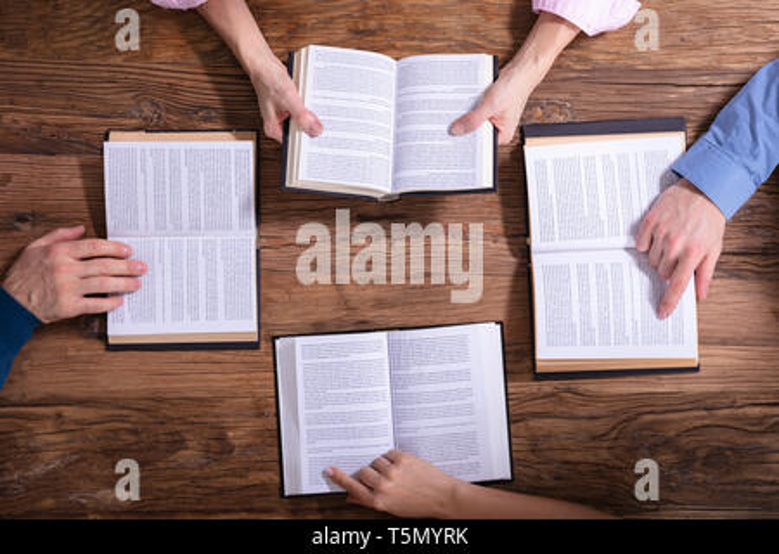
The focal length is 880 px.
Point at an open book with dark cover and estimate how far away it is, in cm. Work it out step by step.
Position in the image: (603, 250)
Edge pixels: (592, 125), (613, 371)
Span in the image = √((613 - 592)² + (371 - 125)²) = 247 px
Physical span ≈ 28.5 cm
Depth = focal length · physical span / span in the image = 880 · 28.5 / 247 = 101.5 cm
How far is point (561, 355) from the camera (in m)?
1.018
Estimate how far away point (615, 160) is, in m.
1.017
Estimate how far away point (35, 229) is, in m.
1.030
